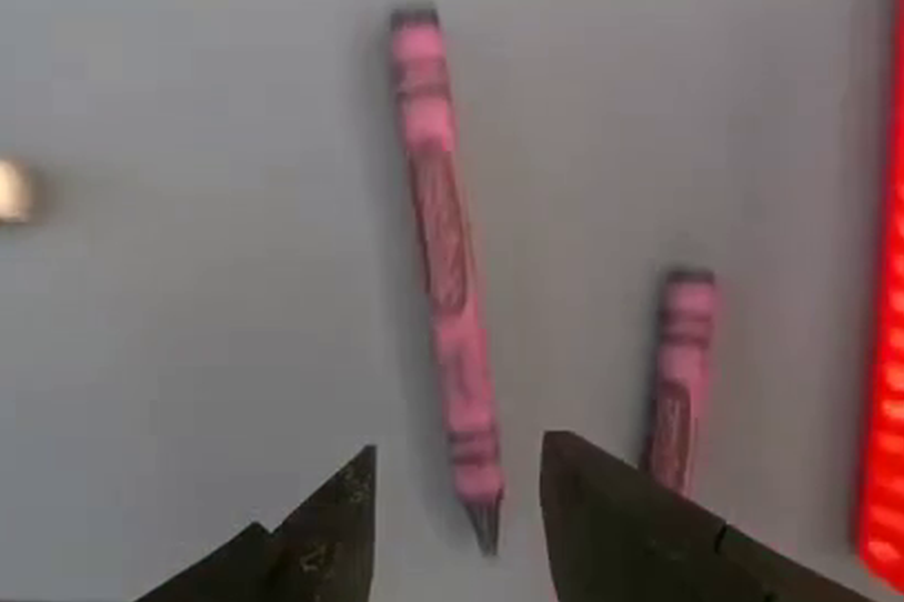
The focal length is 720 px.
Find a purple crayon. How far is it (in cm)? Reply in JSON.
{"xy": [418, 41], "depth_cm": 12.0}
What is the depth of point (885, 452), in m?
0.15
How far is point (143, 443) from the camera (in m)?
0.12
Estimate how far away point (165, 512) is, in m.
0.12
